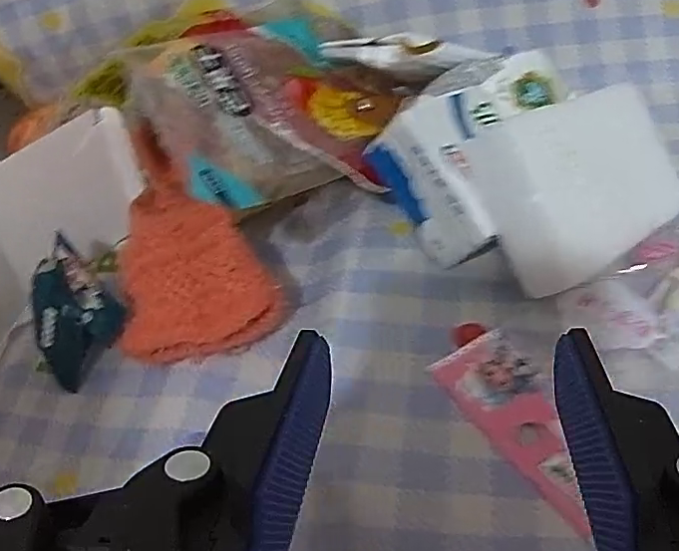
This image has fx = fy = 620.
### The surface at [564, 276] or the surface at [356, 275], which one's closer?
surface at [564, 276]

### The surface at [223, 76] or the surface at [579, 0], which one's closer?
surface at [223, 76]

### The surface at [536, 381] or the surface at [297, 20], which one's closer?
surface at [536, 381]

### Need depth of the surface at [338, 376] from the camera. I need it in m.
0.236

